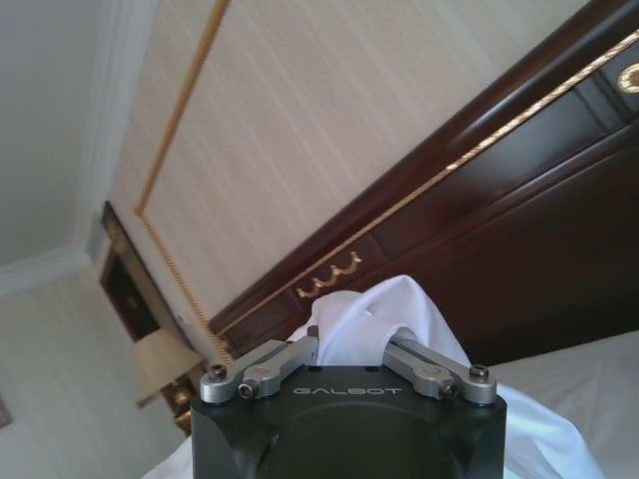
How much distance separates the camera from pixel (574, 114)? -> Approximately 777 millimeters.
Along the viewing direction, how far away is pixel (618, 19)? -> Approximately 663 millimeters.
Distance from camera: which is greater, pixel (620, 109) or pixel (501, 214)? -> Farther: pixel (501, 214)
